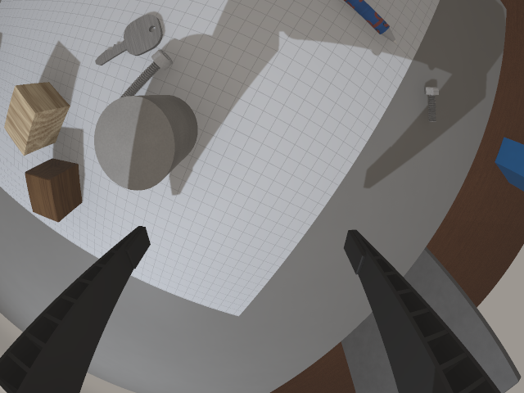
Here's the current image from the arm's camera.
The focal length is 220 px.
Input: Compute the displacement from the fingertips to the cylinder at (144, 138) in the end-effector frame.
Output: 3.8 cm to the left, then 5.6 cm up, then 1.1 cm back.
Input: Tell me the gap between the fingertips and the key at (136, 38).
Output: About 12.8 cm.
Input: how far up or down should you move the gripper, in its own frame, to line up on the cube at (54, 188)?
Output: 3.2 cm up.
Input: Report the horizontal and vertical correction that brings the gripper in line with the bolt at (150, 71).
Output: 4.9 cm to the left, then 8.8 cm up.
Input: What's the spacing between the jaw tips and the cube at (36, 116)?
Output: About 14.4 cm.
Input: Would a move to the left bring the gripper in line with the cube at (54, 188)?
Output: Yes.
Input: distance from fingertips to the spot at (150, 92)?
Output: About 9.7 cm.
